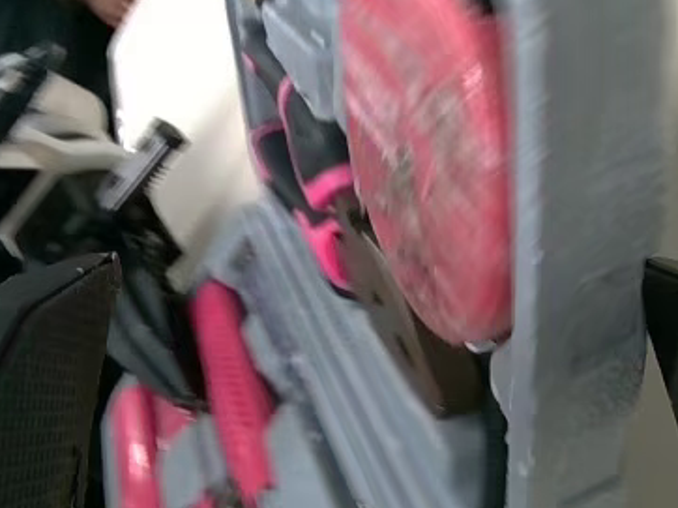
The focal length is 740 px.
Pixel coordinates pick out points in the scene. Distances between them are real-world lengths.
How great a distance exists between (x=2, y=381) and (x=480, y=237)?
54mm

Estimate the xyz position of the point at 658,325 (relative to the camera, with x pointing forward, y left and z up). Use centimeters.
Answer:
(8.9, -3.8, -0.8)

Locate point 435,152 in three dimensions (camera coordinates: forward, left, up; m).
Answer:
(0.093, -0.012, 0.013)

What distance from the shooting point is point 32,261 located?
28.0 cm

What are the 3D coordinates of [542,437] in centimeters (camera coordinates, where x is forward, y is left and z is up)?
(9.3, -2.5, -2.3)

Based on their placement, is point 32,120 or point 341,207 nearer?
point 341,207

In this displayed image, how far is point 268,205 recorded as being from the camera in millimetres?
262

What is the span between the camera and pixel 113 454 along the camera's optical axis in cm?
28.2

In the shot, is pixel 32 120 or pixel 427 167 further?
pixel 32 120

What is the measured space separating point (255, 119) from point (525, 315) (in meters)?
0.174

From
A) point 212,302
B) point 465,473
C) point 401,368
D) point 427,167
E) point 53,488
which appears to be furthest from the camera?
point 212,302

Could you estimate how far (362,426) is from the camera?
0.566ft

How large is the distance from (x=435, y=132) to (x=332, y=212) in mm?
89

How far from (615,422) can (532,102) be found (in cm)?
4.6

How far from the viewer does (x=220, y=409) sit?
241 mm

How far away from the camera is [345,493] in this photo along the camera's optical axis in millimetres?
181

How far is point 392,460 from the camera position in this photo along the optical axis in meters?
0.159

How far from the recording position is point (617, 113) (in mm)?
80

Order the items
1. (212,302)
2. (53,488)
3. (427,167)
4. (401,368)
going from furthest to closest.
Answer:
1. (212,302)
2. (401,368)
3. (427,167)
4. (53,488)

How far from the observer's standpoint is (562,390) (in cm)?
9.1

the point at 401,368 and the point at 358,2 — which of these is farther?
the point at 401,368

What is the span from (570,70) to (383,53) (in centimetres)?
3.1

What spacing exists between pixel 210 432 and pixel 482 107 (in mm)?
188
